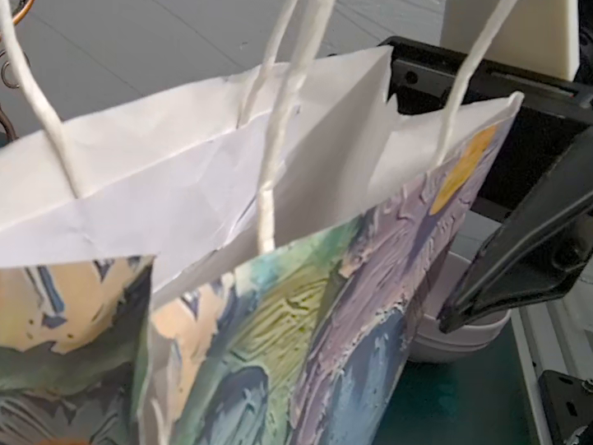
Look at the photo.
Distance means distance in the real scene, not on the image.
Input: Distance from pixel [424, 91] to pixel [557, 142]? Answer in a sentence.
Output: It comes to 0.051 meters.
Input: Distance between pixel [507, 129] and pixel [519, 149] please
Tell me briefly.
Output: Around 0.028 meters.
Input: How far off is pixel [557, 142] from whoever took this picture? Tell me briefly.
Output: Roughly 0.248 meters from the viewpoint.
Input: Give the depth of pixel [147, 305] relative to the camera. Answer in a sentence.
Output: It's about 0.083 meters away.
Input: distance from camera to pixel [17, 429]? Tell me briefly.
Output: Approximately 0.086 meters.
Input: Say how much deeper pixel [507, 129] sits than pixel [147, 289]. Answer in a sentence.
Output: It's 0.145 meters farther away.
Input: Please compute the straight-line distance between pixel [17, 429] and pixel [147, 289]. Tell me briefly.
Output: Somewhere around 0.036 meters.
